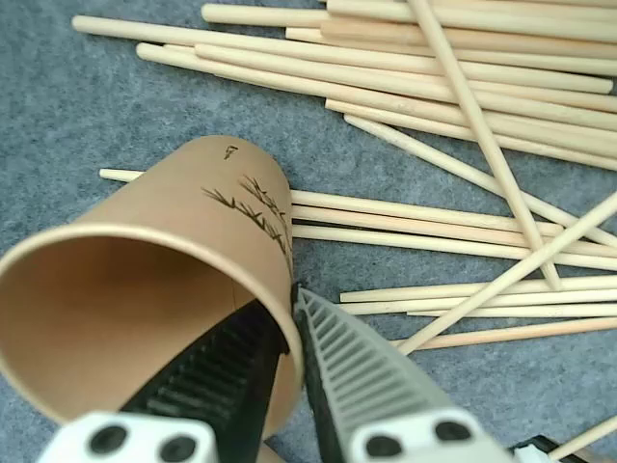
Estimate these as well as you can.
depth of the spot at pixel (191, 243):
93 millimeters
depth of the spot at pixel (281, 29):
157 millimeters
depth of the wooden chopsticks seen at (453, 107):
160 millimeters
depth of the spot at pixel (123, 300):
147 millimeters
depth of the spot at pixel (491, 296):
189 millimeters
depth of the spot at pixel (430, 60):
152 millimeters
